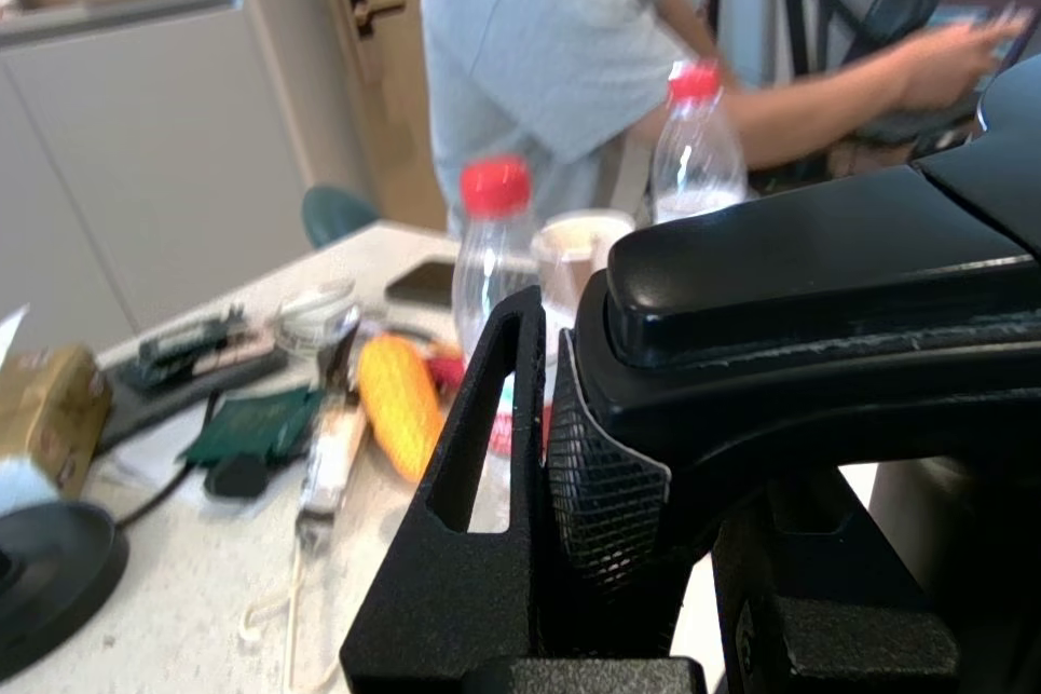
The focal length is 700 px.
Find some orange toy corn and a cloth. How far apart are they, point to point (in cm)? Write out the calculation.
Orange toy corn: pixel (394, 376), depth: about 49.4 cm
Cloth: pixel (551, 50), depth: about 74.9 cm
Offset in the image plane: about 35.8 cm
Depth offset = 74.9 - 49.4 = 25.5 cm
Straight-line distance = sqrt(offset in the image plane^2 + depth offset^2) = sqrt(35.8^2 + 25.5^2) = 44.0 cm
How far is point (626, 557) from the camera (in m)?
0.086
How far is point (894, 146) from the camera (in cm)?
103.2
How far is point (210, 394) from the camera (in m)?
0.579
